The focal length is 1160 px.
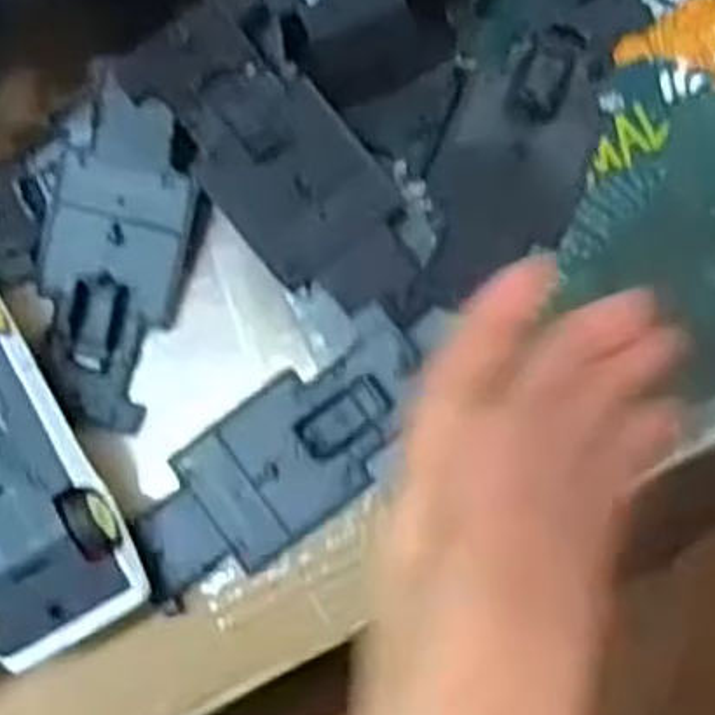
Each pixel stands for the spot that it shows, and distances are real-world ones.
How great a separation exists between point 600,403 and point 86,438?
18.4cm

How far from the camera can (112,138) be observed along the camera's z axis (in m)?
0.391

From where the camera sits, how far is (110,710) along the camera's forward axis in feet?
1.304

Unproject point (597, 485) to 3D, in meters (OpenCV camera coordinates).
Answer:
(0.066, 0.035, 0.313)

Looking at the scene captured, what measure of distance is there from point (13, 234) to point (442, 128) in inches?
5.93

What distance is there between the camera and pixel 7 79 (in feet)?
1.371

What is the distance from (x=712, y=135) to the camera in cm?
38.6

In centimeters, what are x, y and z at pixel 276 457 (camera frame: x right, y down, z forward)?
(-2.7, 3.4, 39.1)

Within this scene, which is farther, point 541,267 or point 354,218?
point 354,218

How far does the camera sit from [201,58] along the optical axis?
1.220 feet

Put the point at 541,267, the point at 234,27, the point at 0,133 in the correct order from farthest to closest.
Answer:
1. the point at 0,133
2. the point at 234,27
3. the point at 541,267

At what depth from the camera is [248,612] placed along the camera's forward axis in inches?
15.52

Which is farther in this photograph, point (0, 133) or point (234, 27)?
point (0, 133)

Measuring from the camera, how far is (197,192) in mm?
388

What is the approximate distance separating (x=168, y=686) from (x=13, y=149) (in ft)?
0.637

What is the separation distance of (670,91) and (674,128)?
0.041ft

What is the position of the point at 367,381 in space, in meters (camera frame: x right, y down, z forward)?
(0.004, 0.008, 0.387)

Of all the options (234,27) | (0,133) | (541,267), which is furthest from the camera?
(0,133)

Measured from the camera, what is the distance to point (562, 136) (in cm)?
38.9

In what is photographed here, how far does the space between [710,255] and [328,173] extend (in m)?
0.130

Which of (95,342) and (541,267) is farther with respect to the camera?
(95,342)

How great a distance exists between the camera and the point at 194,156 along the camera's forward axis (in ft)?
1.260
